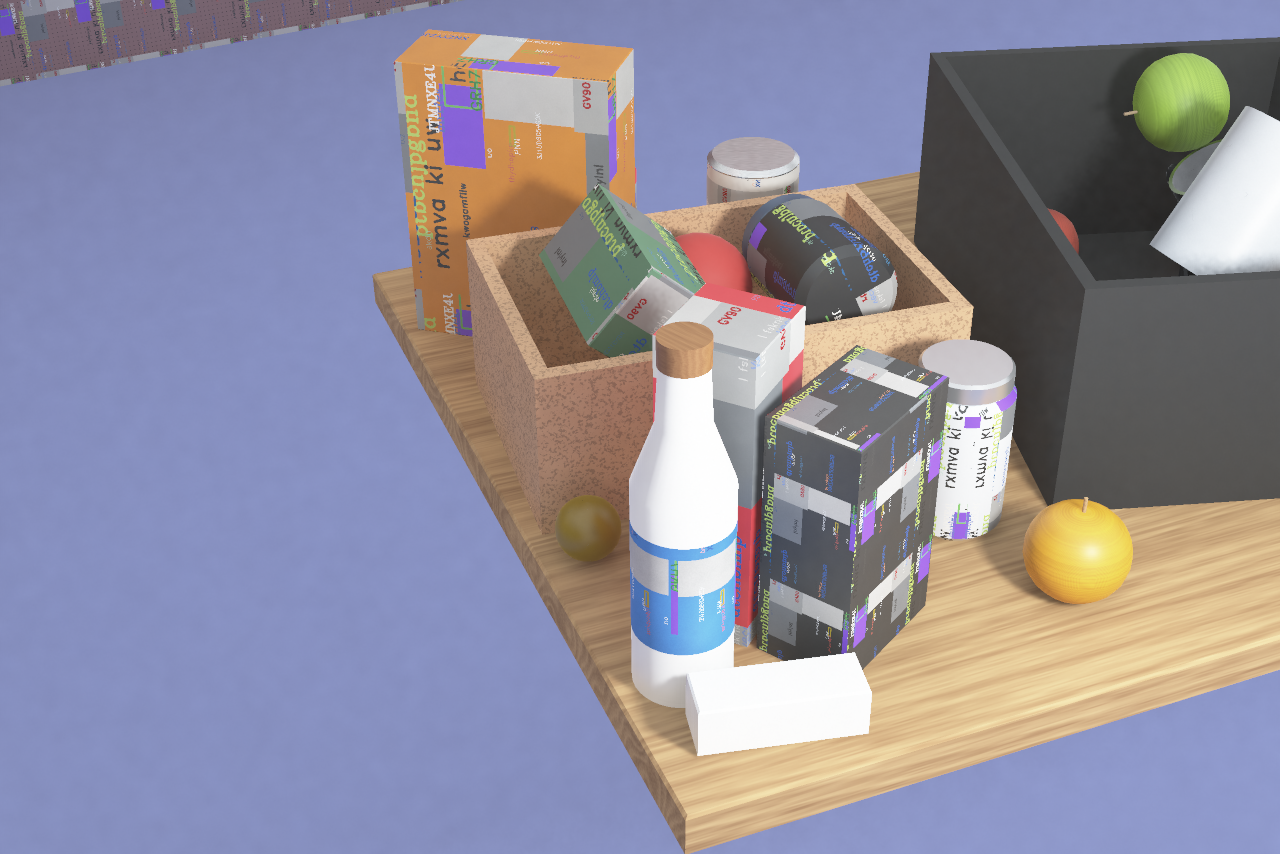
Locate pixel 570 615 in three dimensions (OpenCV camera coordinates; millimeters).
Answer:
(-43, 117, 1064)

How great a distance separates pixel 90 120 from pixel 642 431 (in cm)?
314.0

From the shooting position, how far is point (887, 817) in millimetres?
2092

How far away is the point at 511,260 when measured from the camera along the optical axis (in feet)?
4.05

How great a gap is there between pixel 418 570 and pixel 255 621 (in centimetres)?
24.5

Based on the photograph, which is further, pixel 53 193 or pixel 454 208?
pixel 53 193

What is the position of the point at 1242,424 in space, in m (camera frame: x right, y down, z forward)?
(0.394, -0.002, 1.123)

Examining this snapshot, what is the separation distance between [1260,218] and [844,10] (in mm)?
3434

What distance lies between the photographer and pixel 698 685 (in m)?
0.96

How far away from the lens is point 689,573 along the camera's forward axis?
938mm

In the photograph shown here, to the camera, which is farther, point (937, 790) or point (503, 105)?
point (937, 790)

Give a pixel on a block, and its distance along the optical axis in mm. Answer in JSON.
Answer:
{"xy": [777, 703], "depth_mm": 947}

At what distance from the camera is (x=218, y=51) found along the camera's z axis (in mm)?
4261

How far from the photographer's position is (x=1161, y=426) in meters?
1.12

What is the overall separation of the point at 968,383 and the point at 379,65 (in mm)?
3335

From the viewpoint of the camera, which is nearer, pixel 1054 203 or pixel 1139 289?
pixel 1139 289

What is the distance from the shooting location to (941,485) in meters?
1.10

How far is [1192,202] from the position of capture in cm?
119.7
